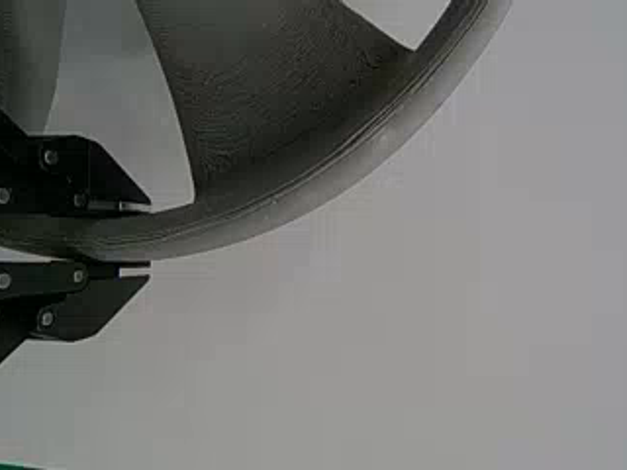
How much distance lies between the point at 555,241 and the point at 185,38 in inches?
8.32

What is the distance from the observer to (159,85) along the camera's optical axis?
0.246 meters

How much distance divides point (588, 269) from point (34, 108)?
285mm

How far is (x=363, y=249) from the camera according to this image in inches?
9.44

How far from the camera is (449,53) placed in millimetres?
111

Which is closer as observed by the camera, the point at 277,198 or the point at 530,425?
the point at 277,198

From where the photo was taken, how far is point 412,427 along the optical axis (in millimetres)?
240

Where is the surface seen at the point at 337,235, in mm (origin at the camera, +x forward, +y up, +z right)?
(241, -1, 14)

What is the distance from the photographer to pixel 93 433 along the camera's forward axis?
25.3 centimetres

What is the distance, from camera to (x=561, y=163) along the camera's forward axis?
23.1 cm

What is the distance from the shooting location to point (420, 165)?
0.777 feet

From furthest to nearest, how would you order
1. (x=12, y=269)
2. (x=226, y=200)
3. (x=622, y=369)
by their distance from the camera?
1. (x=622, y=369)
2. (x=226, y=200)
3. (x=12, y=269)

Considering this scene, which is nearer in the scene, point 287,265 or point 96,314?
point 96,314

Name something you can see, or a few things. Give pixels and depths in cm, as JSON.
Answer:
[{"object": "wheel", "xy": [265, 210], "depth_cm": 11.9}]

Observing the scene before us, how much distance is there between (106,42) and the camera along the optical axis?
0.248 metres

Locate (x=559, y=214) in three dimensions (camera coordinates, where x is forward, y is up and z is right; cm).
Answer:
(23.2, 1.1, 13.7)

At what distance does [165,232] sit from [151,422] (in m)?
0.180

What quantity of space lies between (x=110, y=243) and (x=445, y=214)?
0.575 feet
